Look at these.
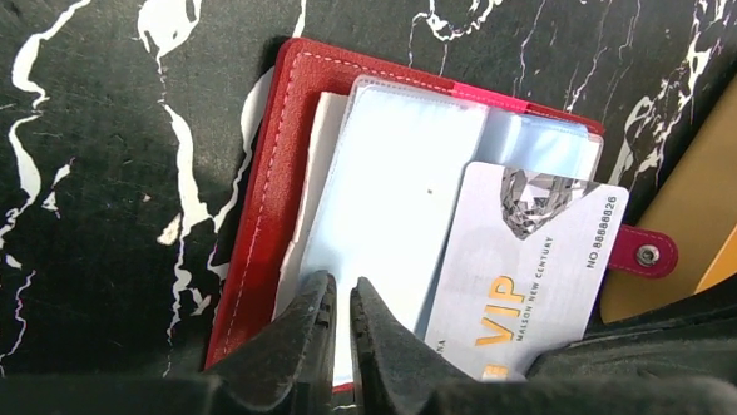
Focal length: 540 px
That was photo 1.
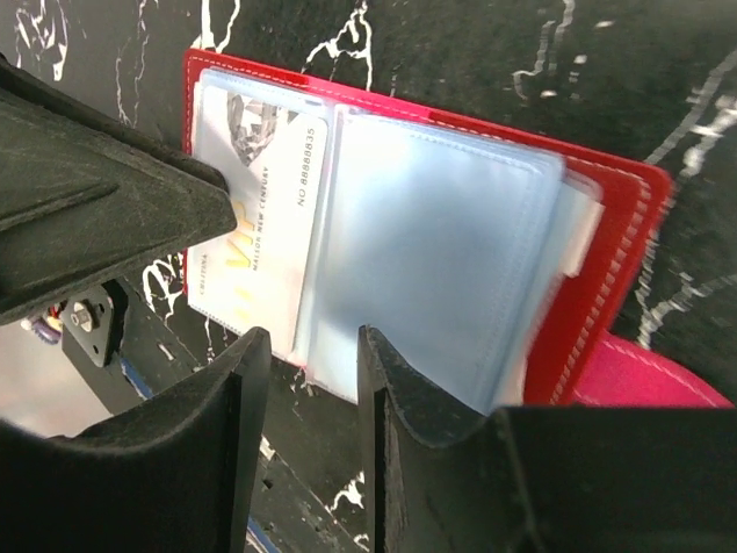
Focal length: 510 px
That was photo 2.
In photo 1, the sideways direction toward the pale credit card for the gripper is right.
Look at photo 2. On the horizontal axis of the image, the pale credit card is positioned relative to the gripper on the left.
